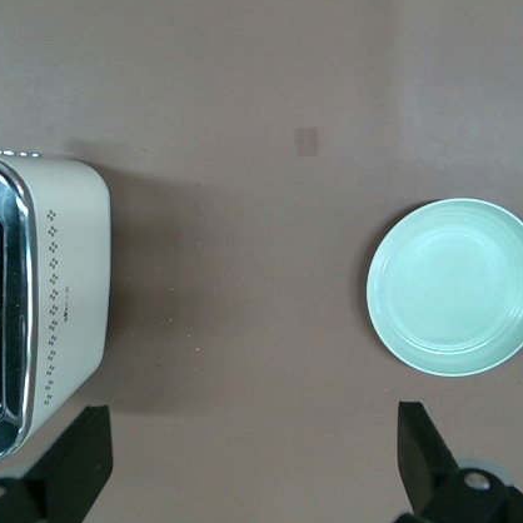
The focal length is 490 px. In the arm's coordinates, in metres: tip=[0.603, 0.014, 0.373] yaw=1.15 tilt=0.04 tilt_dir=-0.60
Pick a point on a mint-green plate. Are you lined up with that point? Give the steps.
Mint-green plate: at (457, 277)
Spot straight below the gripper: (281, 244)
Gap right in the image ≈ 0.196 m
Gap up in the image ≈ -0.041 m
Image right, in the arm's axes = (cos(yaw), sin(yaw)) = (cos(1.15), sin(1.15)) = (0.408, 0.913)
Image up, in the arm's axes = (-sin(yaw), cos(yaw)) = (-0.913, 0.408)
Move = gap right × image right + gap up × image up = 0.196 × (0.408, 0.913) + (-0.041) × (-0.913, 0.408) = (0.117, 0.162) m
Target = tip + move = (0.603, 0.014) + (0.117, 0.162) = (0.720, 0.176) m
Distance to move = √(0.117² + 0.162²) = 0.200 m
Lined up (within 0.02 m)? 0.200 ≥ 0.02, so no
